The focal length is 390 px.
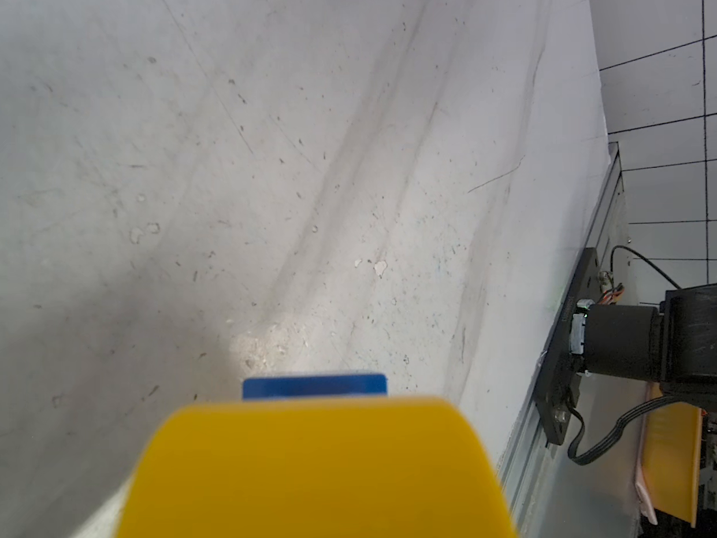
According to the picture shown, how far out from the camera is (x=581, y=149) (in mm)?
434

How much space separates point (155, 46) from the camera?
0.338 ft

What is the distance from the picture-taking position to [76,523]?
0.088 meters

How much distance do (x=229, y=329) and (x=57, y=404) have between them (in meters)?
0.048

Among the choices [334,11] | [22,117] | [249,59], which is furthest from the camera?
[334,11]

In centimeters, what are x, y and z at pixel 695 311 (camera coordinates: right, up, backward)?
(25.6, -3.1, -32.3)

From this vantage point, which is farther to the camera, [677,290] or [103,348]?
[677,290]

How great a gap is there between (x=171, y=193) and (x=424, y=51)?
0.509ft

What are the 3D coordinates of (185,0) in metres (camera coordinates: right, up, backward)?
(-0.050, 0.072, -0.110)

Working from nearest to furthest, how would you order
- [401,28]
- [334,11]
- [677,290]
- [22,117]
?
[22,117]
[334,11]
[401,28]
[677,290]

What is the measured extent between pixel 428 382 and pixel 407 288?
5.2cm

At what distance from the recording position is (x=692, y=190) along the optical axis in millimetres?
550

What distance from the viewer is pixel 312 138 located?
0.484 ft

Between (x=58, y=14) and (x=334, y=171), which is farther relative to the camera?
(x=334, y=171)

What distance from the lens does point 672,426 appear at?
609mm

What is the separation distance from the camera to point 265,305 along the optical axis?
5.16 inches

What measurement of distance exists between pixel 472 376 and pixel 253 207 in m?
0.183

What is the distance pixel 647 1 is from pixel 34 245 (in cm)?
60.7

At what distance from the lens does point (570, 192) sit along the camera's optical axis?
0.403 metres

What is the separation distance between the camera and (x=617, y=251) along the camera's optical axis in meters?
0.549

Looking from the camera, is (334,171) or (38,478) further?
(334,171)

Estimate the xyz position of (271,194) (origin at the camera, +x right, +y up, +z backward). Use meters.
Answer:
(-0.030, 0.024, -0.133)

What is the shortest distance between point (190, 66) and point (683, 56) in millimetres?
574
